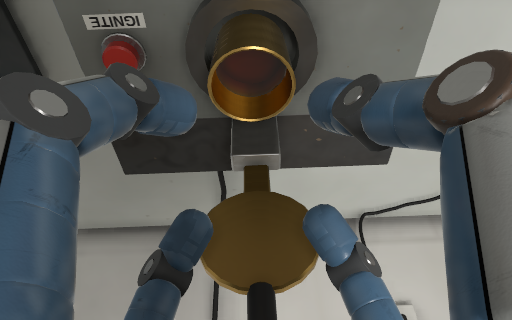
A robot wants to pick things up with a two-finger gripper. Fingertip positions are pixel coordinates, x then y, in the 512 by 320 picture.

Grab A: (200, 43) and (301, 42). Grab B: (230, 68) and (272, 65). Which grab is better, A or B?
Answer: A

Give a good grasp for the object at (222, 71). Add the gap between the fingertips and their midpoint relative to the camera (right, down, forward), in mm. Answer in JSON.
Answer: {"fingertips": [[198, 54], [302, 51]], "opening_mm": 81, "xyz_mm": [-4, -83, 275]}

